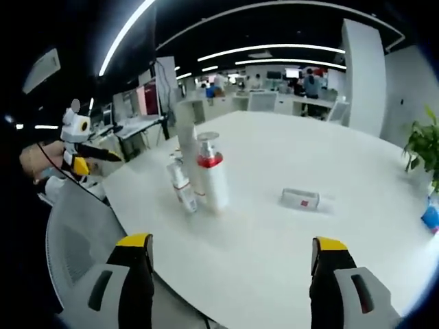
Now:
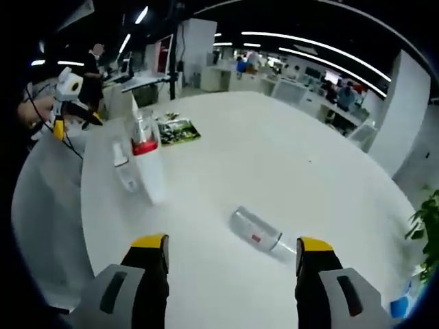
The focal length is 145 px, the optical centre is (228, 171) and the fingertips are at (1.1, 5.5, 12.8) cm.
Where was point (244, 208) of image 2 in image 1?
[288, 188]
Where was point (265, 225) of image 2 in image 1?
[305, 192]
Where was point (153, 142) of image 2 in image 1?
[220, 156]
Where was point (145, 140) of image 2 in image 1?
[212, 155]
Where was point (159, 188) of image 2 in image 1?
[225, 195]
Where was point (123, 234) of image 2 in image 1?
[202, 247]
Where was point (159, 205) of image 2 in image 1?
[224, 210]
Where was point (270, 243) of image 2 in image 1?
[314, 203]
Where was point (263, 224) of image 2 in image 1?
[305, 193]
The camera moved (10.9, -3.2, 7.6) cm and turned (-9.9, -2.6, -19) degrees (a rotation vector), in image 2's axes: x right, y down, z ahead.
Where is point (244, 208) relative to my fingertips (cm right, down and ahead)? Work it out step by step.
Match in image 1: (288, 188)
Lens distortion: too large to triangulate
Depth ≈ 23.2 cm
Right of the camera ≈ 2.7 cm
Down from the camera ≈ 6.2 cm
From the fingertips = (right, down, depth) - fingertips = (2.7, 6.2, 23.2) - (1.1, 5.5, 12.8) = (1.6, 0.7, 10.4) cm
If I closed now, would that point be between the fingertips? no
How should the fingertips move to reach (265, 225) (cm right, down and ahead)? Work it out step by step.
Match in image 1: (305, 192)
Lens distortion: too large to triangulate
Depth ≈ 21.0 cm
Right of the camera ≈ 5.8 cm
Down from the camera ≈ 8.4 cm
From the fingertips = (right, down, depth) - fingertips = (5.8, 8.4, 21.0) - (1.1, 5.5, 12.8) = (4.7, 2.9, 8.2) cm
If I closed now, would that point be between the fingertips? no
